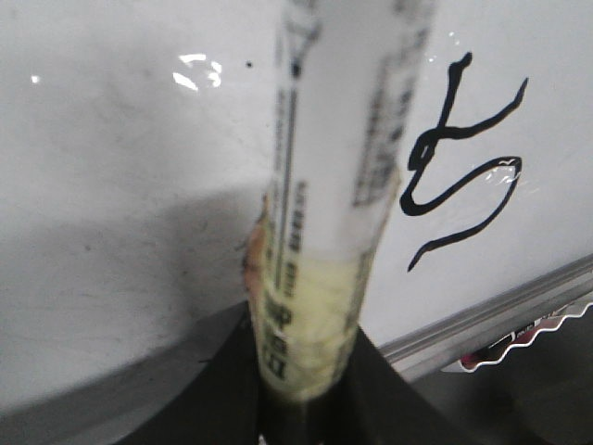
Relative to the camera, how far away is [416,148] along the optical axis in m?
0.138

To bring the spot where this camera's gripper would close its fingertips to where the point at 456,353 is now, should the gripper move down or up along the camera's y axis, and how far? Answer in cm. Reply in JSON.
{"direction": "down", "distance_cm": 2.6}

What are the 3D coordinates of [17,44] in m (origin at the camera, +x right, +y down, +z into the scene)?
(-0.049, -0.028, 0.080)

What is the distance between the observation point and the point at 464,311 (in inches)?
7.27

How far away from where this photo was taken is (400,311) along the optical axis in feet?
0.538

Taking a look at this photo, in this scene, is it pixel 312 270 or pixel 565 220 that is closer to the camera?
pixel 312 270

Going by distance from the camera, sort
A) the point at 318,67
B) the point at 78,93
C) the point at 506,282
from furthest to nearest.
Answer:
the point at 506,282
the point at 78,93
the point at 318,67

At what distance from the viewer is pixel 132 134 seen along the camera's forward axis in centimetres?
9.5

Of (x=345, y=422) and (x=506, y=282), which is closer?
(x=345, y=422)

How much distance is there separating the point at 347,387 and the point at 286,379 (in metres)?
0.010

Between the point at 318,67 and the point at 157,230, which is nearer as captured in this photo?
the point at 318,67

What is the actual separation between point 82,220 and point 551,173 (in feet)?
0.560

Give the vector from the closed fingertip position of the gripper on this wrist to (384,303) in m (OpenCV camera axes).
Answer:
(0.031, 0.001, 0.041)

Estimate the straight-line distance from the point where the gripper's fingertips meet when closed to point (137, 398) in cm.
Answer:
4.5

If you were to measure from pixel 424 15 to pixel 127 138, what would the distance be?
7.9cm

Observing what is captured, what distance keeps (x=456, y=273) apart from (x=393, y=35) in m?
0.098

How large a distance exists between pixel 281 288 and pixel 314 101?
0.096 ft

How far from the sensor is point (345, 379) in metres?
0.079

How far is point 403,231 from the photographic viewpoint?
0.150m

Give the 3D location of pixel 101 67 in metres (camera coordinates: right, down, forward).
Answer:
(-0.037, -0.026, 0.088)

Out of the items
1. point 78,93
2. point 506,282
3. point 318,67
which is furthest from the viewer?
point 506,282

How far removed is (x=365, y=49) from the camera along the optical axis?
0.327 ft

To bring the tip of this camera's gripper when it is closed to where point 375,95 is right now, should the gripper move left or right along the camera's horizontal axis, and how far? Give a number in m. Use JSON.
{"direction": "right", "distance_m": 0.021}

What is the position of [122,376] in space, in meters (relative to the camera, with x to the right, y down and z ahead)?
(-0.044, 0.044, 0.117)

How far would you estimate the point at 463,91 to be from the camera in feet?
0.458

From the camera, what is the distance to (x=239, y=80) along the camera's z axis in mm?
103

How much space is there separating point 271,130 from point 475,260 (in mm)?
108
